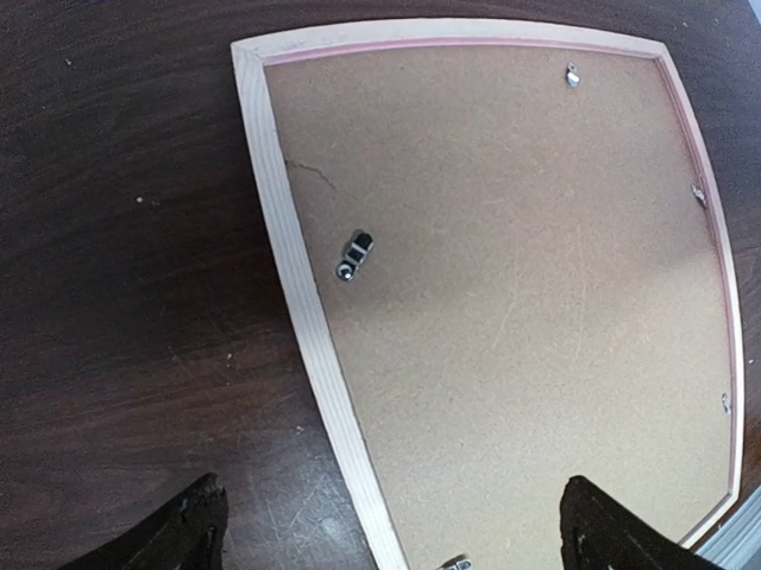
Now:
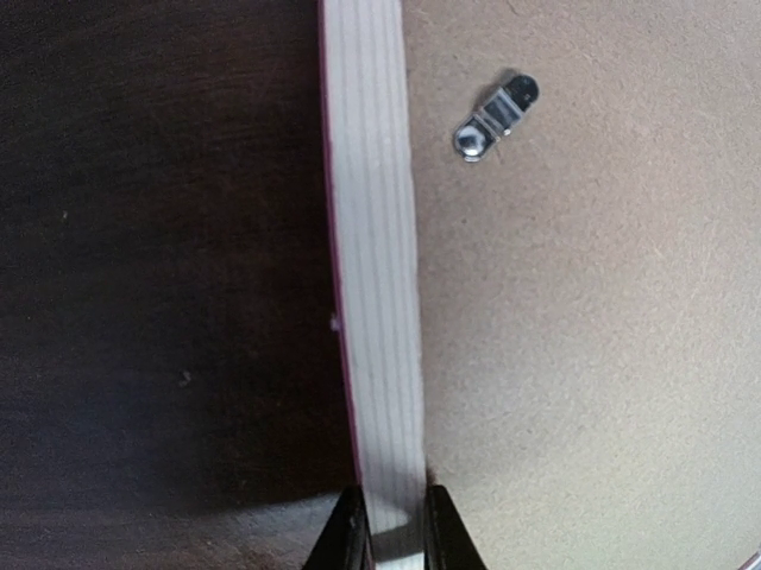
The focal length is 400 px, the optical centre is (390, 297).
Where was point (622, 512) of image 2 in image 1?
[550, 489]
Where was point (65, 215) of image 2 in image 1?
[228, 357]
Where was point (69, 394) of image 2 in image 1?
[229, 448]
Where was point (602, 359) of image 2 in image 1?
[506, 399]
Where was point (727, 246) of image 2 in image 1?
[583, 323]
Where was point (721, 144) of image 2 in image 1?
[571, 265]
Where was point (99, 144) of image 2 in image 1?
[244, 322]
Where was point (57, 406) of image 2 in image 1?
[220, 456]
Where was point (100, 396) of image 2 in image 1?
[249, 447]
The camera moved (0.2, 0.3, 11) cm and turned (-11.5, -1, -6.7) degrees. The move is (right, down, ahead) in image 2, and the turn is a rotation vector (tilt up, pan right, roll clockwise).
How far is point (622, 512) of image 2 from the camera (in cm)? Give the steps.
Same point in image 1: (550, 489)
Lens distortion: too large to triangulate
Estimated depth ≈ 11.6 cm
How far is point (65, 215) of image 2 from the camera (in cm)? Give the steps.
Same point in image 1: (228, 357)
Lens distortion: too large to triangulate
Estimated depth ≈ 7.2 cm
